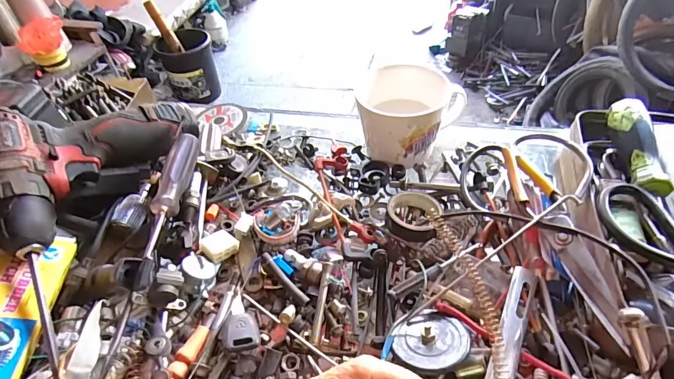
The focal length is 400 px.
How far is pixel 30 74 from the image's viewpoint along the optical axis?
191.3cm

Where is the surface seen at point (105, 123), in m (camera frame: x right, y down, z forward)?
(-0.235, -0.067, 0.411)

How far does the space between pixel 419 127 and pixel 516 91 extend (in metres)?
2.15

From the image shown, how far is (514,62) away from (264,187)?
2.47 metres

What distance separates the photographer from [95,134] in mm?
406

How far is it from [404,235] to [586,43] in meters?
2.26

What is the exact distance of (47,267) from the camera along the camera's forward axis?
1.122ft

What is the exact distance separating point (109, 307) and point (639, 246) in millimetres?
435

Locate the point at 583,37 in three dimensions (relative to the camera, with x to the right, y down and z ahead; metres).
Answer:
(1.292, -0.797, 2.122)

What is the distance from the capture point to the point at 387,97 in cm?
46.9

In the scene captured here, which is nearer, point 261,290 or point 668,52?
point 261,290

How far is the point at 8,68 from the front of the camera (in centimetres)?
182.8

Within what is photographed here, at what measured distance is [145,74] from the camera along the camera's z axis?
7.896 feet

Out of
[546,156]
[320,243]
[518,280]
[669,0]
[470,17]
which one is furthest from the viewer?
[470,17]

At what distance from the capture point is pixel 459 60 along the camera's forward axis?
2.58 meters

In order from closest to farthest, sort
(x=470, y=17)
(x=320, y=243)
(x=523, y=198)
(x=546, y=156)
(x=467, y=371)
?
(x=467, y=371) → (x=523, y=198) → (x=320, y=243) → (x=546, y=156) → (x=470, y=17)

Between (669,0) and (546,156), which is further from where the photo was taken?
(669,0)

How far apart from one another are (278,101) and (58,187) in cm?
212.6

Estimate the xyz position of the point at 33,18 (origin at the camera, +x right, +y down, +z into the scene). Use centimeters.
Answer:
(-141.7, -79.9, 188.8)

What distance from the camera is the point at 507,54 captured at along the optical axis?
254.8 cm

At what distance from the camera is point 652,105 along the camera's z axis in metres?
1.79

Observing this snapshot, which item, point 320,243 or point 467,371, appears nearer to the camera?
point 467,371

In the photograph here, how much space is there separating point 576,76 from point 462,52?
77.7 cm
